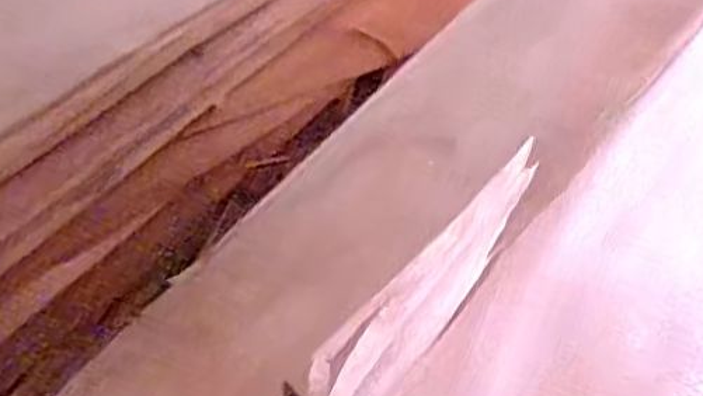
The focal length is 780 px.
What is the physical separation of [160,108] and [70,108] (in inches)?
6.60

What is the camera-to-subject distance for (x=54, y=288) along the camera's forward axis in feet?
4.585

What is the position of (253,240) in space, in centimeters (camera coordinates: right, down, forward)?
(-8.3, 3.7, 69.9)

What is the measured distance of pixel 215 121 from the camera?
63.16 inches

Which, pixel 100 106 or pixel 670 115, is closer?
pixel 670 115

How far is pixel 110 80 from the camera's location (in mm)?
1491

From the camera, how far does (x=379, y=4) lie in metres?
1.813

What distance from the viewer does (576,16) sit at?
89.7cm

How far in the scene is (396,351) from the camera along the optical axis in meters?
0.464

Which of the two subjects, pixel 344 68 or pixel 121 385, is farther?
pixel 344 68

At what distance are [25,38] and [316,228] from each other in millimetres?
1469

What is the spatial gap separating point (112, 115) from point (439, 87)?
0.878 metres

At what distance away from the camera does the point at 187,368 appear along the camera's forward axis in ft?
2.069

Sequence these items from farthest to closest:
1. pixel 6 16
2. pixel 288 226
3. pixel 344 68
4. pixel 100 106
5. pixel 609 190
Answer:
pixel 6 16 → pixel 344 68 → pixel 100 106 → pixel 288 226 → pixel 609 190

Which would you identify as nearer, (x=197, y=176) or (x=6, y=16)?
(x=197, y=176)

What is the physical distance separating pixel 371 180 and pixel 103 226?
895 millimetres

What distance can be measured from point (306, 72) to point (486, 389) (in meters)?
1.288

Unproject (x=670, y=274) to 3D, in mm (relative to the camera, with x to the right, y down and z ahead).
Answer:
(222, 54, 524)

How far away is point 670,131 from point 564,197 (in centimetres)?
11.4

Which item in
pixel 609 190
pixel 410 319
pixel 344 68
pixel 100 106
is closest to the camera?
pixel 410 319

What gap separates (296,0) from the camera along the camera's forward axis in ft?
5.681

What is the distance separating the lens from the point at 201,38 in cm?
159.2

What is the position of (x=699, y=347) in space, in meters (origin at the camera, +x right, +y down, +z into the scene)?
(0.234, 0.101, 0.502)
